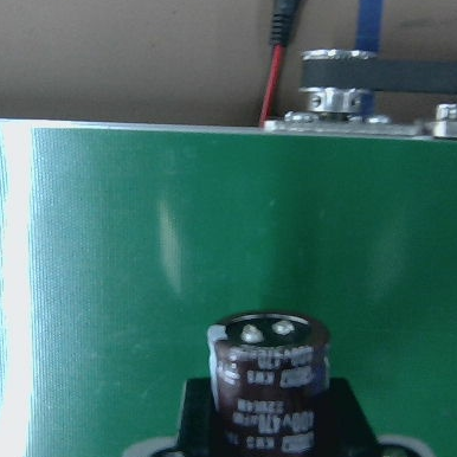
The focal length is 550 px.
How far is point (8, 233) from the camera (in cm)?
20.8
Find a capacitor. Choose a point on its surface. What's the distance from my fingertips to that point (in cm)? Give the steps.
Where the fingertips would meet: at (266, 411), depth: about 16.0 cm
Capacitor: at (268, 356), depth: about 12.5 cm
Forward = object depth - fingertip depth = 12.5 - 16.0 = -3.5 cm
Right of the fingertips: about -0.2 cm
Down from the fingertips: about -2.6 cm
Distance = sqrt(forward^2 + right^2 + down^2) = sqrt((-3.5)^2 + (-0.2)^2 + (-2.6)^2) = 4.4 cm
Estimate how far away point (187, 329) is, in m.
0.21
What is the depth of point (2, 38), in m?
0.26
